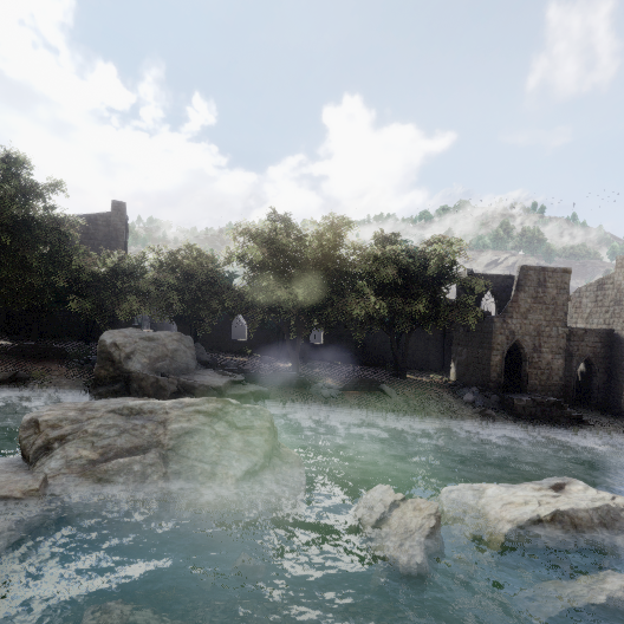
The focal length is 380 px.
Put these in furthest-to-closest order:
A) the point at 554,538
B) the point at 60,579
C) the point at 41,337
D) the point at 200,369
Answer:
the point at 41,337, the point at 200,369, the point at 554,538, the point at 60,579

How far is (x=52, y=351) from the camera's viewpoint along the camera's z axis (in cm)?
2258

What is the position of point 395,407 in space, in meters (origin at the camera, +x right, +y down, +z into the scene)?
(5.38, 6.29, 24.92)

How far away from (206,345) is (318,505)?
28756 millimetres

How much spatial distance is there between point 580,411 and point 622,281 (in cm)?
1083

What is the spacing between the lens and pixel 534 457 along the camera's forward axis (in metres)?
20.5

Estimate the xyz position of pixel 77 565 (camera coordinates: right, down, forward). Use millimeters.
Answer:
(-5644, 6091, 8619)

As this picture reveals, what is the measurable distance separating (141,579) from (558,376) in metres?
31.5

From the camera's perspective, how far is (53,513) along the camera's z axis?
886cm

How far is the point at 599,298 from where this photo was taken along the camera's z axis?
33625 mm

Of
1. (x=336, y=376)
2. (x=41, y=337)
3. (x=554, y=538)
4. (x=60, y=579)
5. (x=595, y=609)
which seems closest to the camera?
(x=60, y=579)

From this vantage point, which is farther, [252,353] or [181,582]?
[252,353]

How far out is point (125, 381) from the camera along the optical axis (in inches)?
733

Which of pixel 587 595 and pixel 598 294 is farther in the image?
pixel 598 294

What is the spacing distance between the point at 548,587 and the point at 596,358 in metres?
27.9

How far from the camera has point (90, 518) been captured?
30.4 ft

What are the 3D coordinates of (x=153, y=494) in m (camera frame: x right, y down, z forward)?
(-4.38, 5.02, 10.02)

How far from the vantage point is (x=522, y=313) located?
29719 mm

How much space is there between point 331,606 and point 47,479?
7716 mm

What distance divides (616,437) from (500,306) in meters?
13.2

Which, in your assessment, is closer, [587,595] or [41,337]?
[587,595]

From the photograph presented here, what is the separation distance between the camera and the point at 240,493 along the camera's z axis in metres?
10.7

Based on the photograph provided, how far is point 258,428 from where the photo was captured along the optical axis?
12.7m
